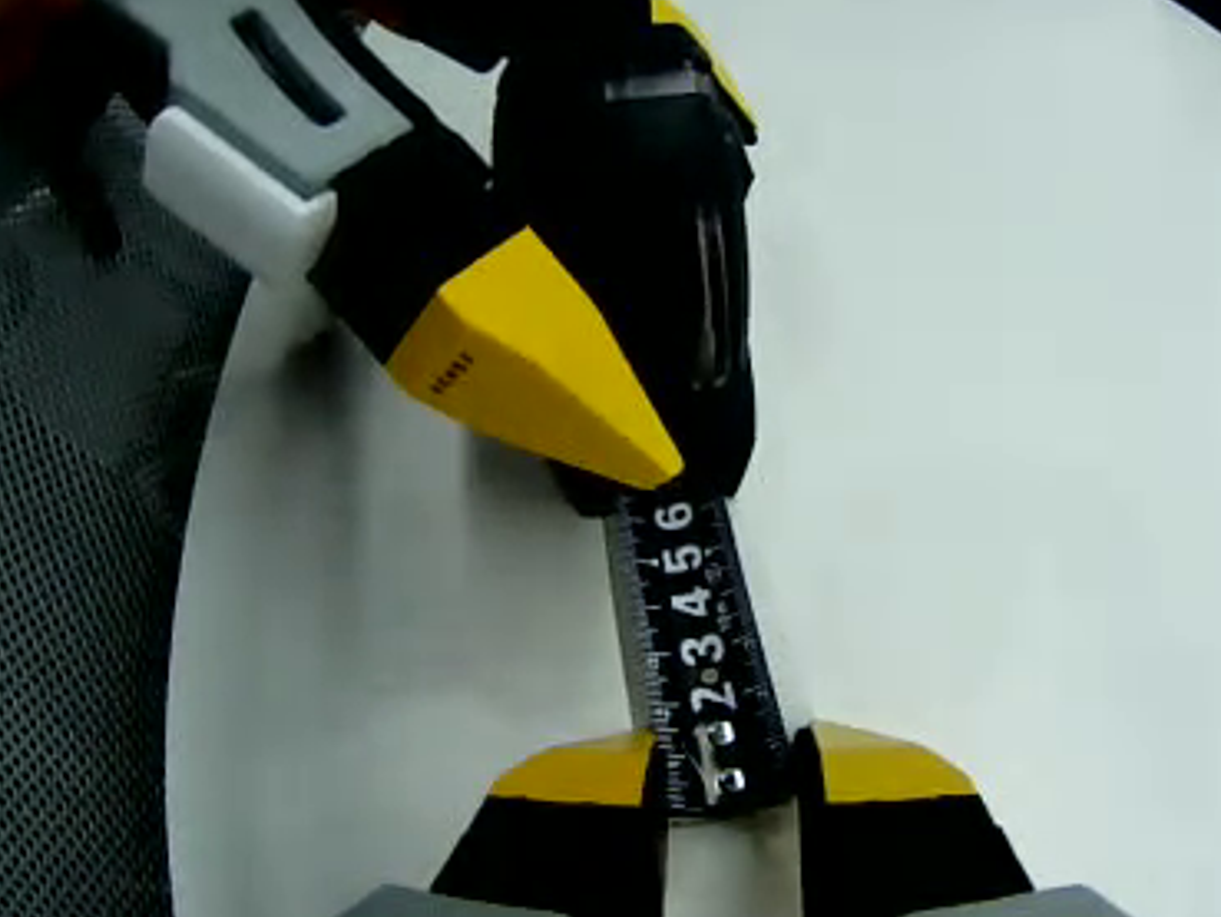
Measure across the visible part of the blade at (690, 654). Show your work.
Real size ≈ 2.5 cm
Opposite edges: (631, 670), (759, 636)
Size in the image = √((759 - 631)² + (670 - 636)²) = 132 px
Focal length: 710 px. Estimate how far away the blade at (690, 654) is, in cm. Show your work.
Distance = focal length × real size / size in the image = 710 × 2.5 / 132 = 13.4 cm
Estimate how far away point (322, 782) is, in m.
0.119
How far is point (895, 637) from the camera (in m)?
0.138
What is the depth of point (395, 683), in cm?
13.3
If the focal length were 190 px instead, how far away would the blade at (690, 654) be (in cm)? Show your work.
Distance = focal length × real size / size in the image = 190 × 2.5 / 132 = 3.6 cm
